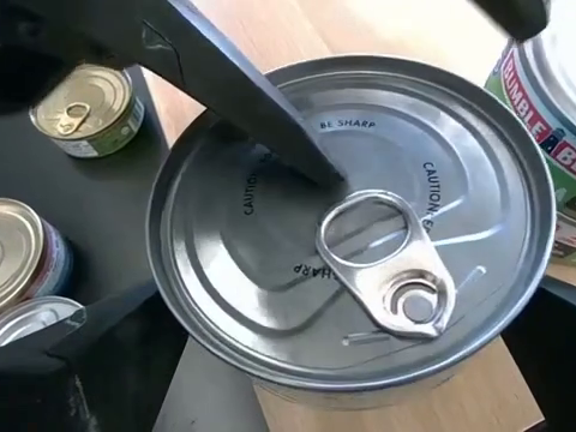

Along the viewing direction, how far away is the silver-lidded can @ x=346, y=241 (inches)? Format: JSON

{"value_in": 3.6}

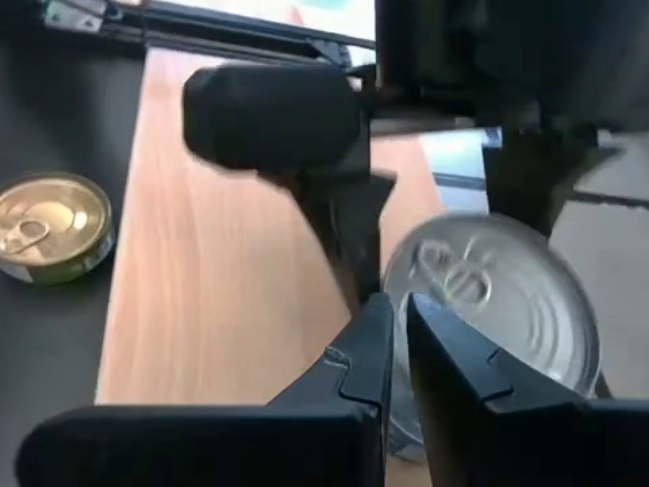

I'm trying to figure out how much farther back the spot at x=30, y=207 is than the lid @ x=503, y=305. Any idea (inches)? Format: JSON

{"value_in": 7.5}

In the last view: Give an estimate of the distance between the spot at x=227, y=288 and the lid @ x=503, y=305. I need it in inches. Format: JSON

{"value_in": 5.5}

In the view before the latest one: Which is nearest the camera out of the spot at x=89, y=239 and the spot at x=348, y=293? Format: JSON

{"value": "spot at x=348, y=293"}

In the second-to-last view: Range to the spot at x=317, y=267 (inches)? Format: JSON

{"value_in": 3.5}

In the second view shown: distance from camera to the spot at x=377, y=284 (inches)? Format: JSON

{"value_in": 6.6}

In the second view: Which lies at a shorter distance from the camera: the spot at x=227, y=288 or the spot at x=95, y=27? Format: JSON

{"value": "spot at x=227, y=288"}

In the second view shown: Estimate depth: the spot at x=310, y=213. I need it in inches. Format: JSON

{"value_in": 5.6}

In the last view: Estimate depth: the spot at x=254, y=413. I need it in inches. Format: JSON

{"value_in": 1.4}

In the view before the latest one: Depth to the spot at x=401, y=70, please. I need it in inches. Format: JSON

{"value_in": 4.1}

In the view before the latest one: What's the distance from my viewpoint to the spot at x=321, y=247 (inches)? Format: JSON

{"value_in": 3.6}

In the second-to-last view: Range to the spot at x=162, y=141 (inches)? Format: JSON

{"value_in": 14.2}

